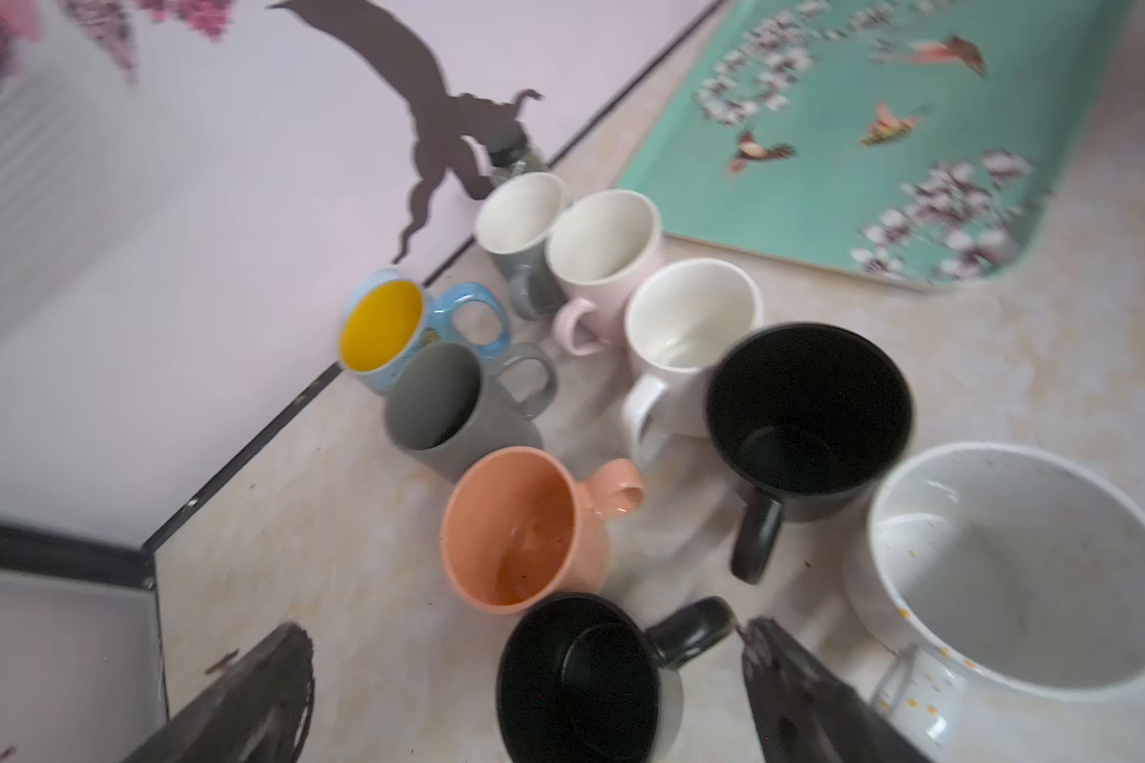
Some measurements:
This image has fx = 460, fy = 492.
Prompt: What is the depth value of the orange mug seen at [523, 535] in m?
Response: 0.343 metres

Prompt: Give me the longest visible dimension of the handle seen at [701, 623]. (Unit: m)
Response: 0.044 metres

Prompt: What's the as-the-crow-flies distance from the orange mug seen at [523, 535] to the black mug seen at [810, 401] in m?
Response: 0.208 metres

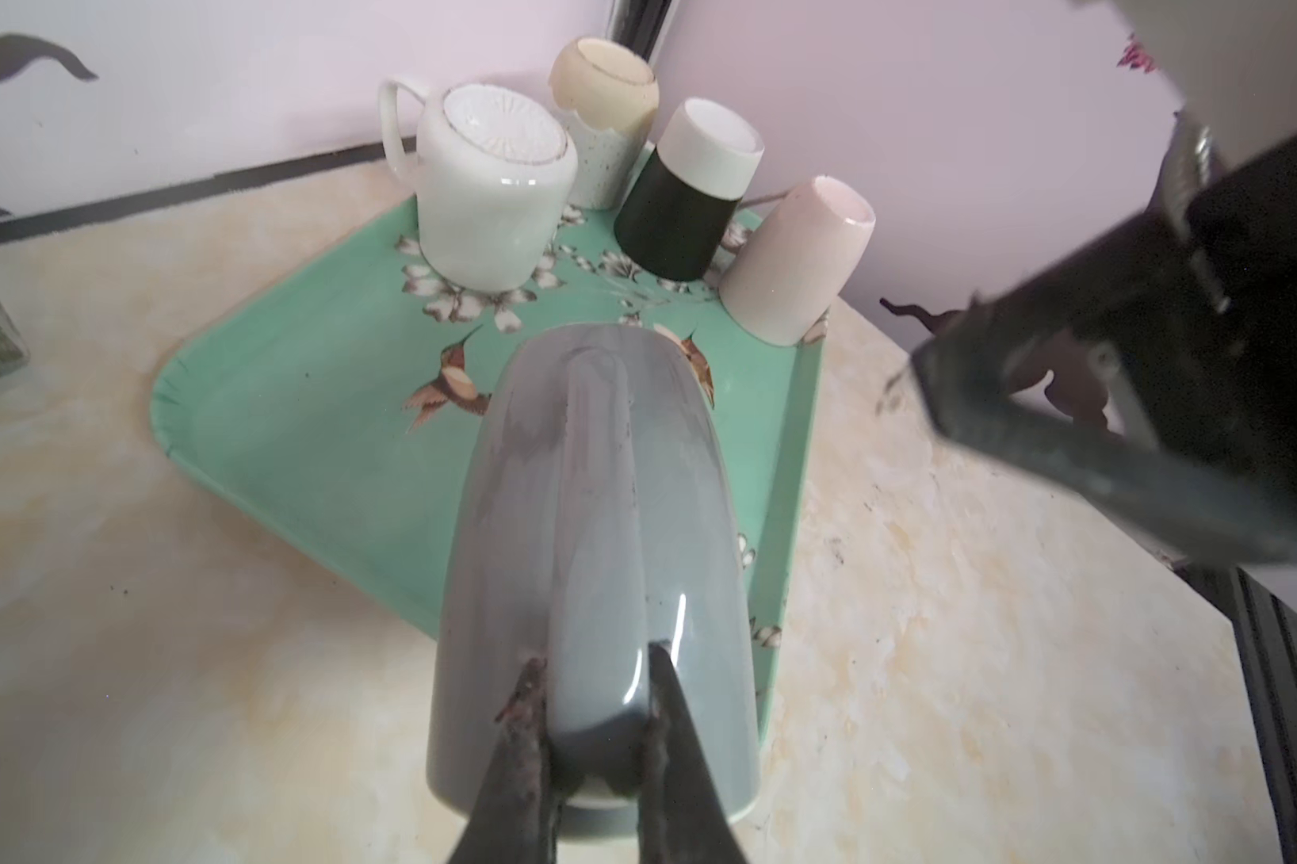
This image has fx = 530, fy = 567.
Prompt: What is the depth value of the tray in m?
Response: 0.258 metres

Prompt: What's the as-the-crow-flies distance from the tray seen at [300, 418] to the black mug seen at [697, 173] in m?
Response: 0.290 metres

